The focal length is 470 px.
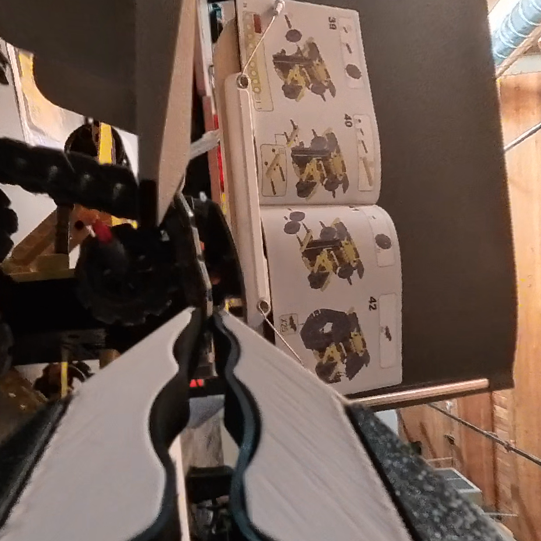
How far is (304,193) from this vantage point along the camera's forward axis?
451mm

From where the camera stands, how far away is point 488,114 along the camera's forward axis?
1.835 feet

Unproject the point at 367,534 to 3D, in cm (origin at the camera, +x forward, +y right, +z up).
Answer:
(6.6, 1.4, -4.0)

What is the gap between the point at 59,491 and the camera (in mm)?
67

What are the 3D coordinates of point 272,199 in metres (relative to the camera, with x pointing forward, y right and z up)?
(0.438, -0.003, 0.056)

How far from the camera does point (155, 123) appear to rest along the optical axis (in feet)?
0.47

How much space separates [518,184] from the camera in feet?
14.99

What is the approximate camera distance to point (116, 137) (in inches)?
9.76

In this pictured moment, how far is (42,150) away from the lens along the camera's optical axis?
0.511 ft

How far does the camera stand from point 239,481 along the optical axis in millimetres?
74

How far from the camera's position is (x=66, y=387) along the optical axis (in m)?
0.21
